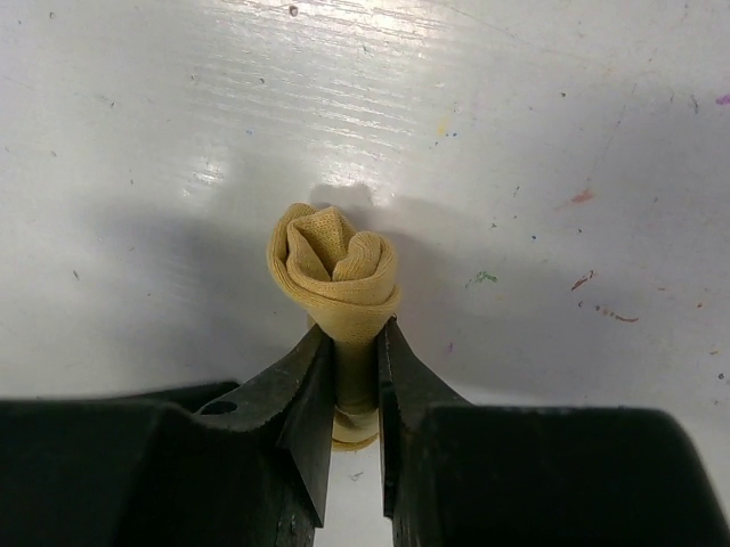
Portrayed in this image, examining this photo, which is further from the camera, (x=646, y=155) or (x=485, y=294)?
(x=485, y=294)

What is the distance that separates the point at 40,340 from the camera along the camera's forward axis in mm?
210

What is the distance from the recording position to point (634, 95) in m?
0.122

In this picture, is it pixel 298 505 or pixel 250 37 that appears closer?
pixel 298 505

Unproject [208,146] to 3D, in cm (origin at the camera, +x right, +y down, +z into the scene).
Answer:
(-5.8, -4.4, 15.6)

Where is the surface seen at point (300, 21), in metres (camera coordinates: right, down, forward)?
(-0.022, -0.076, 0.135)

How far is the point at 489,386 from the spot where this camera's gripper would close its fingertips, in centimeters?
5.6

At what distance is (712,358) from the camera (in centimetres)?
14.2

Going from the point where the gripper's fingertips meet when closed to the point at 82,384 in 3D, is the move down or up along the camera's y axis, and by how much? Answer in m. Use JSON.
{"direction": "down", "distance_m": 0.036}

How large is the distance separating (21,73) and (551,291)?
203 mm

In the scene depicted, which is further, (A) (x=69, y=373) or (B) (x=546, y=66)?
(A) (x=69, y=373)

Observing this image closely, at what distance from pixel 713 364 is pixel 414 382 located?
114mm

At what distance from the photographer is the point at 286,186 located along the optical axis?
15.4 cm

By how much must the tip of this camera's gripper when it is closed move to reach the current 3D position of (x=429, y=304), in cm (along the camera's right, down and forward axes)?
(2.5, -0.7, 0.9)

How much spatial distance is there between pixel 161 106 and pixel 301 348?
103 mm

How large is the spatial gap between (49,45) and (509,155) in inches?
6.38

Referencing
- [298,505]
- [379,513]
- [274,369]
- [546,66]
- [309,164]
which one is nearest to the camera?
[298,505]

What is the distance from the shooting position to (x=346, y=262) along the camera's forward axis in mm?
125

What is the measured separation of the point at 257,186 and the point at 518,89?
0.296 feet

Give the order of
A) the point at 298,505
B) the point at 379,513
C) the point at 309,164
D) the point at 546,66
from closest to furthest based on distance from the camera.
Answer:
the point at 298,505 → the point at 546,66 → the point at 309,164 → the point at 379,513

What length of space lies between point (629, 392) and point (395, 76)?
13.0 centimetres

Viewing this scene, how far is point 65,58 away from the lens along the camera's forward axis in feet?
0.512

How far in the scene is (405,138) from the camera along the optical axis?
140mm

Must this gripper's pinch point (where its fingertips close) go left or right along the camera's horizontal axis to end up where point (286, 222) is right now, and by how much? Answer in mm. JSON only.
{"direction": "left", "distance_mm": 22}

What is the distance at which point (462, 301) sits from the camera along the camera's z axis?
6.10 inches

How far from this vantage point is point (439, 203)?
14.5 centimetres

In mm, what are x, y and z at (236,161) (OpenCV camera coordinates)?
(-48, -38, 155)
